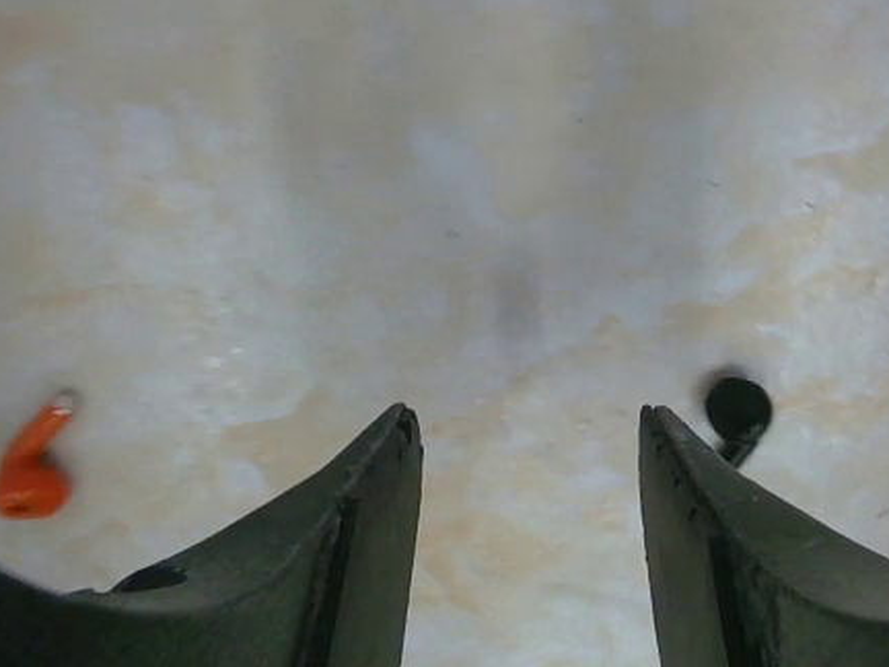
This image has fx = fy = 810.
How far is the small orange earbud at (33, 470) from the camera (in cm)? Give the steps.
Real size ≈ 2.5 cm
Endpoints: (30, 517), (37, 414)
Apparent size = √((37 − 30)² + (517 − 414)²) = 103 px
Depth = focal length × real size / apparent size = 810 × 2.5 / 103 = 19.7 cm
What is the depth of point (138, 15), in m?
0.166
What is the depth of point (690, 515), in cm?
10.1
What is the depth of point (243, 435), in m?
0.195
